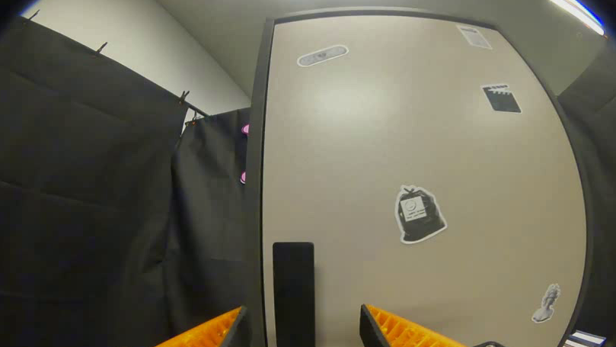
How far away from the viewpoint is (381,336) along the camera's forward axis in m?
0.099

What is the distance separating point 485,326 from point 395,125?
0.816 feet

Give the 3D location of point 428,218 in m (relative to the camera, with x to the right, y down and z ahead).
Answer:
(0.107, 0.042, 0.193)

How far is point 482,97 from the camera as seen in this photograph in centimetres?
21.5

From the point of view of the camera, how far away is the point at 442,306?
0.538 feet

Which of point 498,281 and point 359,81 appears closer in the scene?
point 498,281

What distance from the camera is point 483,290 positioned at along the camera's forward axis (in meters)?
0.159

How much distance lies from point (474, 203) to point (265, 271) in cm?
20.8

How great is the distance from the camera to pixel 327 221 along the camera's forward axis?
210 millimetres

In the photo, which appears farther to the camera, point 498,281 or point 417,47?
point 417,47

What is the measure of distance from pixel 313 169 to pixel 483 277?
203mm

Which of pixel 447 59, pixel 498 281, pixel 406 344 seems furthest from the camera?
pixel 447 59

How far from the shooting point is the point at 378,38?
26.8 centimetres

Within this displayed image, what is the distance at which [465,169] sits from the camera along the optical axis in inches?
7.79

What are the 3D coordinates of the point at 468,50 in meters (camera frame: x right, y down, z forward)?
(0.216, -0.198, 0.238)

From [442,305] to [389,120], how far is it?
0.206m

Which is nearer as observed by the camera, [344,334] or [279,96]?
[344,334]

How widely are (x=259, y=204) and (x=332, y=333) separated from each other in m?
0.156

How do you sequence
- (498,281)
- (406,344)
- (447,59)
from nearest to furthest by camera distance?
1. (406,344)
2. (498,281)
3. (447,59)

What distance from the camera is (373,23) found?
11.05 inches

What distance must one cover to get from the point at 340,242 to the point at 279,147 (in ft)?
0.397

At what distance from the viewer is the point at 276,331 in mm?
162

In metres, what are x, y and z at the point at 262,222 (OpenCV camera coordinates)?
(-0.043, 0.052, 0.222)
